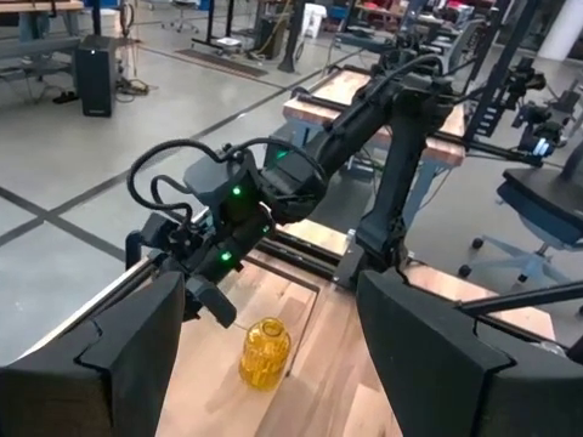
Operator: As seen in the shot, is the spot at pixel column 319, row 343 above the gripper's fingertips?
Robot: Nope.
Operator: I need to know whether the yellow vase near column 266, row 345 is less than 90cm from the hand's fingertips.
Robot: Yep.
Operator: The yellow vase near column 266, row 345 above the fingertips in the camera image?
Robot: Nope.
